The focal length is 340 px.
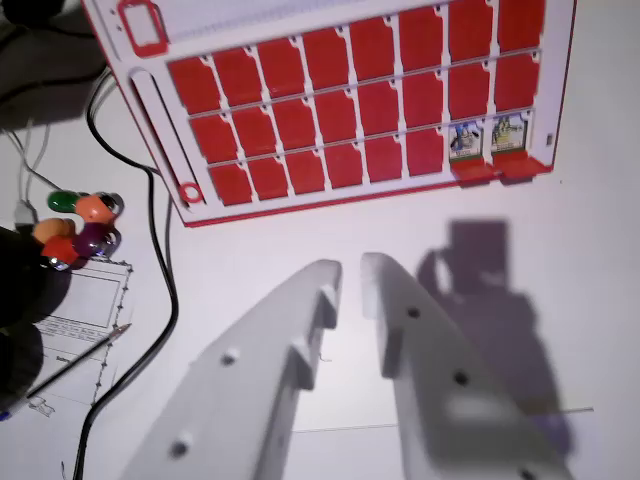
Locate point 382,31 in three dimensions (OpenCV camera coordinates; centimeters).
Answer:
(3.9, -12.6, 22.4)

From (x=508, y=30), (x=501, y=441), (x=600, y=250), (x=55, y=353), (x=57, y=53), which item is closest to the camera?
(x=501, y=441)

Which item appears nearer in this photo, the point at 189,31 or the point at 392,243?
the point at 189,31

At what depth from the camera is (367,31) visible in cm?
22.4

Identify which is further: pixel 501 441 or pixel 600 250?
pixel 600 250

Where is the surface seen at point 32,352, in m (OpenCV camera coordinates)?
(-0.257, 0.112, 0.307)

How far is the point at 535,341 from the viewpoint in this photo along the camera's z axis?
250 mm

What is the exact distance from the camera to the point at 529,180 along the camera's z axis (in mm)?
278

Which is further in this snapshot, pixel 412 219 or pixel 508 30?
pixel 412 219

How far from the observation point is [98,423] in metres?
0.28

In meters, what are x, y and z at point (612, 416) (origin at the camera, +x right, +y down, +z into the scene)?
(0.198, 0.129, 0.231)

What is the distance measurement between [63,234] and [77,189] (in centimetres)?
5.3

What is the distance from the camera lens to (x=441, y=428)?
50mm

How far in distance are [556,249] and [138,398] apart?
349mm

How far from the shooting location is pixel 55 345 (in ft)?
1.00

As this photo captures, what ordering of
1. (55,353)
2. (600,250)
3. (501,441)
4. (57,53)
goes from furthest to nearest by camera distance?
(57,53) → (55,353) → (600,250) → (501,441)

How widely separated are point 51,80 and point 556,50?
0.47 metres

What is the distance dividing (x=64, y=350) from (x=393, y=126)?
0.34 meters

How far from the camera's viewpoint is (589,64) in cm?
29.4

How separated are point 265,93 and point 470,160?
0.16 m

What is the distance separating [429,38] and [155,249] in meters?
0.27

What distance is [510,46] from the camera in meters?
0.23

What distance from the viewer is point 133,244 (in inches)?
12.49
